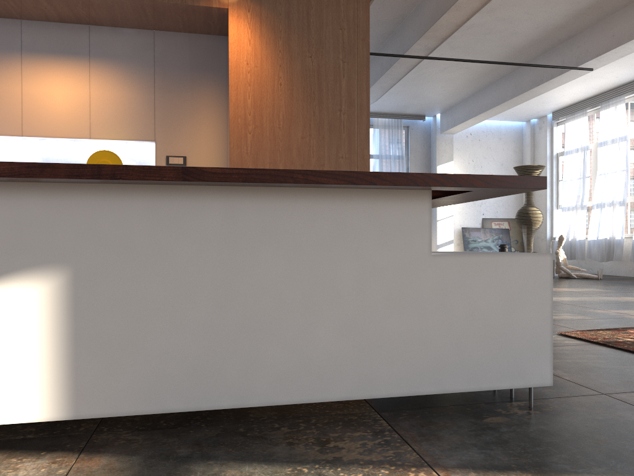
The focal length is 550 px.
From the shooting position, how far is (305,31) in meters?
4.15

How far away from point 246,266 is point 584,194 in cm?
1221

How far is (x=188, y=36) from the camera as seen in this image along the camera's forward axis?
4.49 m

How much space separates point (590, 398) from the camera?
97.6 inches

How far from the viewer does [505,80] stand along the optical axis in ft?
35.2

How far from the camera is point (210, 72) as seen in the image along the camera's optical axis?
4.54 m

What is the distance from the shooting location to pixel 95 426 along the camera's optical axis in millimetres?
2116

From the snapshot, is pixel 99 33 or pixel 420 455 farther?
pixel 99 33

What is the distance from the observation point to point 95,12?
4087 millimetres

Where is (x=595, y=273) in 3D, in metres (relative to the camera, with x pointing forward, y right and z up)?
(12.46, 5.79, -0.52)

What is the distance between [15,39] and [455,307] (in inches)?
159

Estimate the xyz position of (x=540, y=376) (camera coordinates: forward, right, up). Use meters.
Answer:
(2.27, 0.83, -0.52)

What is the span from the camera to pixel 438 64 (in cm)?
1001

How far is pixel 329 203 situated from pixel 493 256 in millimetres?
704

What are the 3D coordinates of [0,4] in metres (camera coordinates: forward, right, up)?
(3.94, -2.45, 1.77)

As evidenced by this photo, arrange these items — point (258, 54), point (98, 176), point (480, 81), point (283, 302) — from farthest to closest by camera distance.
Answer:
point (480, 81)
point (258, 54)
point (283, 302)
point (98, 176)

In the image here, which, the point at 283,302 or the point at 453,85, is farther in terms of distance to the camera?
the point at 453,85

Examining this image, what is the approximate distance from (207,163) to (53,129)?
1.19 meters

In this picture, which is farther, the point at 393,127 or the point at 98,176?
the point at 393,127

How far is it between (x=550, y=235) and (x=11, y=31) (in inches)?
500

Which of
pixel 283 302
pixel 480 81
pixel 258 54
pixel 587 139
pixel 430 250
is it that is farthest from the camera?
pixel 587 139

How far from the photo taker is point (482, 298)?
7.24 feet

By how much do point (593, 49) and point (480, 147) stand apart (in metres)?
6.39
